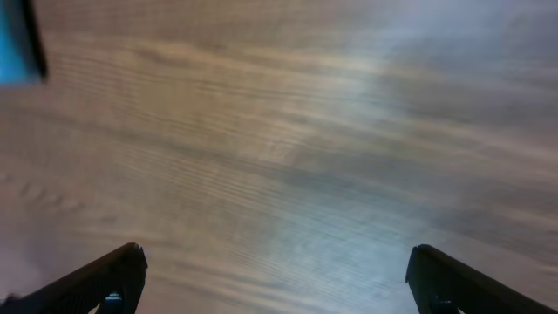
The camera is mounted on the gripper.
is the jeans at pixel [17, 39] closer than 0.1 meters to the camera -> no
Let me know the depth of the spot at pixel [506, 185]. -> 0.139 meters
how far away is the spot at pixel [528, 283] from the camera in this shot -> 0.144 meters
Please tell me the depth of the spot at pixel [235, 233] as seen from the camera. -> 0.215 meters
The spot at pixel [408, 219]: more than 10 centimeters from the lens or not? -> yes
